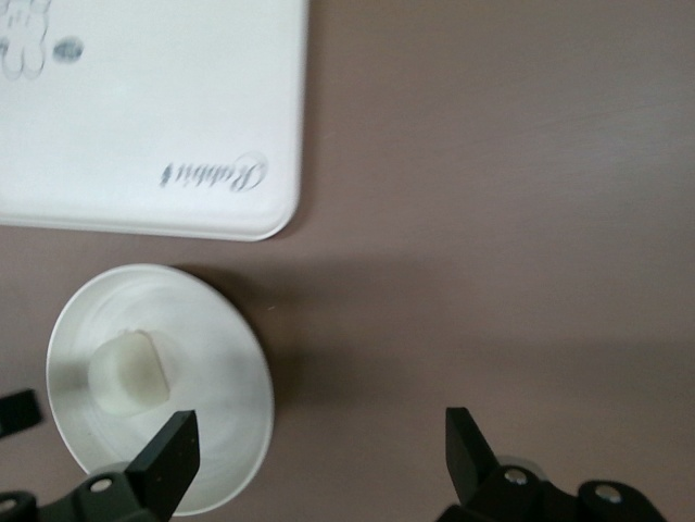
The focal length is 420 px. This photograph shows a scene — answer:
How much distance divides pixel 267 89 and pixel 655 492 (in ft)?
1.20

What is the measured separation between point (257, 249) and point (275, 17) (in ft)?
0.52

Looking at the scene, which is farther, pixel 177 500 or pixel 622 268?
pixel 622 268

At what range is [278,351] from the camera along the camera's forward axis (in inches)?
12.28

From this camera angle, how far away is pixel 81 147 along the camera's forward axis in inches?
12.80

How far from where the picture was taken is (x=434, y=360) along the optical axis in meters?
0.29

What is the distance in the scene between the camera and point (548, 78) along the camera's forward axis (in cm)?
25.6

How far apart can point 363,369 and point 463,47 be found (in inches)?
8.83

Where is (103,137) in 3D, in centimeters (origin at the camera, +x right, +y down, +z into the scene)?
(-18.9, -9.6, 32.0)

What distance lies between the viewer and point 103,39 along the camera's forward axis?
1.021ft

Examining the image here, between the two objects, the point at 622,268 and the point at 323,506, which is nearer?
the point at 622,268

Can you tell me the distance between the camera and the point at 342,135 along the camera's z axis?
0.29 m

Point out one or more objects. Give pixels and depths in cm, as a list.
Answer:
- bun (128, 373): 31.5 cm
- plate (218, 360): 31.3 cm

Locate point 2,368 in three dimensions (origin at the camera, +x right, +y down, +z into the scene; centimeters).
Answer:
(-31.1, 9.4, 37.3)

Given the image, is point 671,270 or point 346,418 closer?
point 671,270

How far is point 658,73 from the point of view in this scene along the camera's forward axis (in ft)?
0.80

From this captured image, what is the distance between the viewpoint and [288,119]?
289 millimetres

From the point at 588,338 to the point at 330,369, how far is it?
173 millimetres
